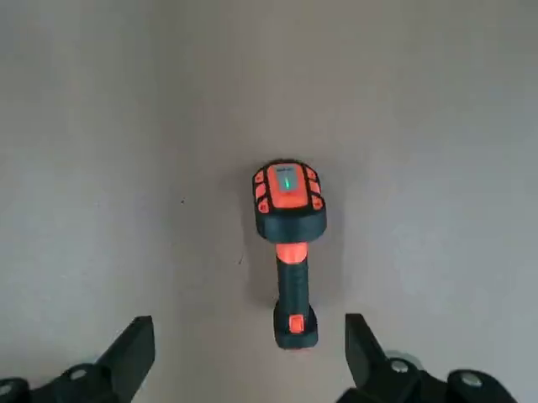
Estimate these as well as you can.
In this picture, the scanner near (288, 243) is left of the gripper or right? right
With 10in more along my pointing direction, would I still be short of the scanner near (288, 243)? No.
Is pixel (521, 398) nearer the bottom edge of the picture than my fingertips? Yes.
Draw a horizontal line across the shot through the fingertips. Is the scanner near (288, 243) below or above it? Above.
